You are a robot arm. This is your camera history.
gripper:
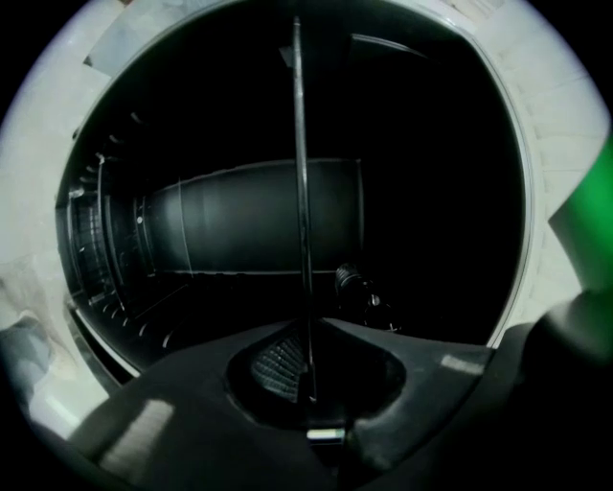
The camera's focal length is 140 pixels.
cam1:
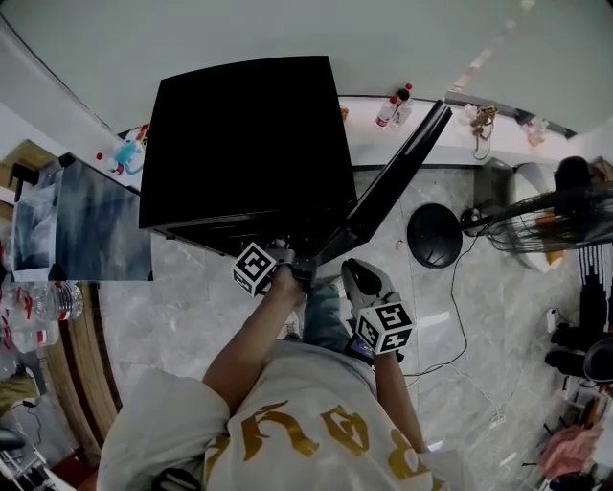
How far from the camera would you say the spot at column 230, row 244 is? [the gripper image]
About 33.9 cm
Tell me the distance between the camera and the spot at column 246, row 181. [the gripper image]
About 30.8 cm
